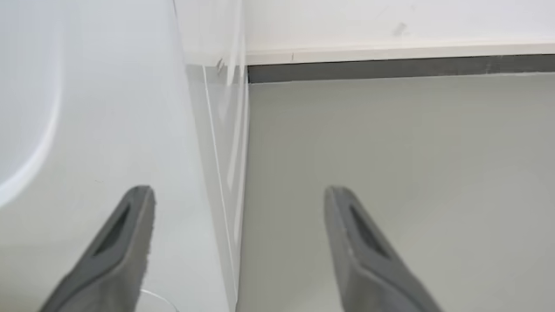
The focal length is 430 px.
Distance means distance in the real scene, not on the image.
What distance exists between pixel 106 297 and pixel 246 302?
510 millimetres

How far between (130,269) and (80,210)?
0.948ft

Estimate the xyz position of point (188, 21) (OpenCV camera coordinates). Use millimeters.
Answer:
(-56, -84, 265)

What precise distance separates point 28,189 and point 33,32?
132mm

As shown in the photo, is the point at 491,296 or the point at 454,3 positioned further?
the point at 454,3

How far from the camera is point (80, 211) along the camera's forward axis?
1.120 feet

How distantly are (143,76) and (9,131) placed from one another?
136 mm

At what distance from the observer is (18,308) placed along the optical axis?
1.508 feet

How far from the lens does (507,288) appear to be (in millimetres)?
573

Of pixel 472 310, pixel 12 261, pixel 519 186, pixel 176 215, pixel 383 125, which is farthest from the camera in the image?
pixel 383 125

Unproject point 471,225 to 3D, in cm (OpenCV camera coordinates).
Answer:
(27.8, 10.1, 65.0)

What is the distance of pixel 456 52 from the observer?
89.4 cm

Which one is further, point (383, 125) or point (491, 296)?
point (383, 125)

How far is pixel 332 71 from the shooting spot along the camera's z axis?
93.3 centimetres

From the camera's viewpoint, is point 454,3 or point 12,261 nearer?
point 12,261

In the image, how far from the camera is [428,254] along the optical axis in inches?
24.14

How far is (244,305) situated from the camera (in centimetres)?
55.5

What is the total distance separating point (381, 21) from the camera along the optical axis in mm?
864

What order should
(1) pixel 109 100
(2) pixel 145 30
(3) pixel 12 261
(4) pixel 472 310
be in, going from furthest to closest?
(4) pixel 472 310
(3) pixel 12 261
(1) pixel 109 100
(2) pixel 145 30

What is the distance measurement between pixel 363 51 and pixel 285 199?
0.377 m

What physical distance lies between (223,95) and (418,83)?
23.66 inches

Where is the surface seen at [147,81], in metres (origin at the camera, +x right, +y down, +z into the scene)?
(-0.080, -0.046, 0.259)

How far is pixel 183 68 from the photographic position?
25.8 cm
